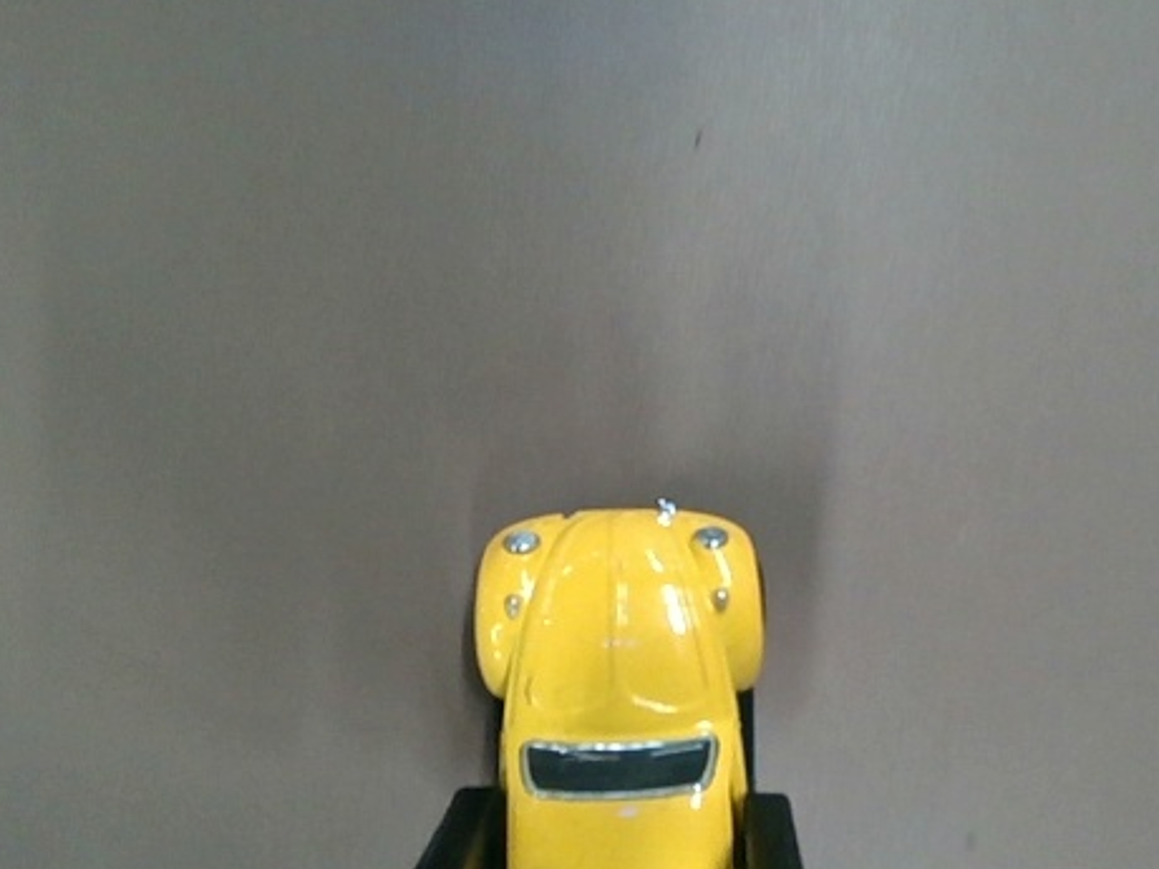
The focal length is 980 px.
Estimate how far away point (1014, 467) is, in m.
0.180
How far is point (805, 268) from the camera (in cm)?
17.5
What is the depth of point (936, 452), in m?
0.178
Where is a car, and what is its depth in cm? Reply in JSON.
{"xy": [616, 792], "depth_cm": 14.0}
